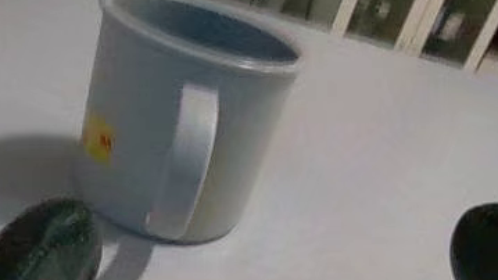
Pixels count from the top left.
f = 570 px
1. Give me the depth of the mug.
184 mm
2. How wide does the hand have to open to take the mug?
71 mm
